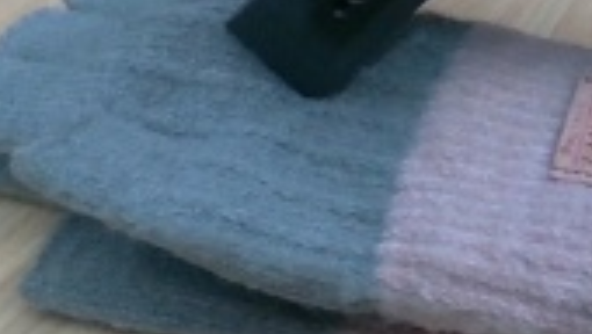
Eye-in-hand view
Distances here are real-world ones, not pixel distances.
The distance separating the point at (322, 71) and the point at (151, 88) is roughly three centimetres.
Of the two, the point at (475, 8) and the point at (151, 88), the farther is the point at (475, 8).
The camera is separated from the point at (168, 85) by fifteen centimetres.
The camera sees the point at (57, 213) at a depth of seventeen centimetres.
The Euclidean distance from the point at (57, 213) to the point at (475, 8) measures fourteen centimetres.
Seen from the camera, the point at (214, 231) lies at a depth of thirteen centimetres.
Going straight from the point at (450, 95) to the point at (214, 231) covers five centimetres.
